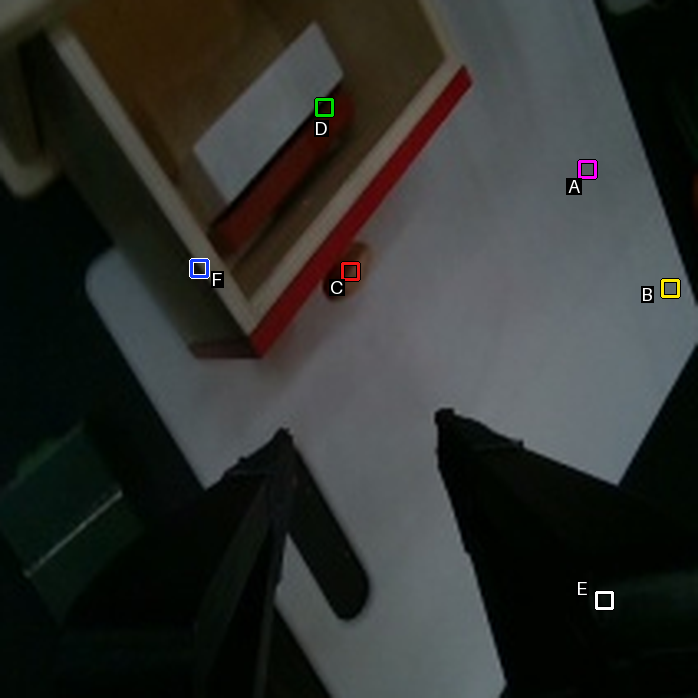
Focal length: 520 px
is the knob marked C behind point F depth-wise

Yes.

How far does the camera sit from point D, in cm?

The camera is 22.7 cm from point D.

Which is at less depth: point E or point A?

Looks like point E.

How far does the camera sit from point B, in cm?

Looks like 39.5 cm.

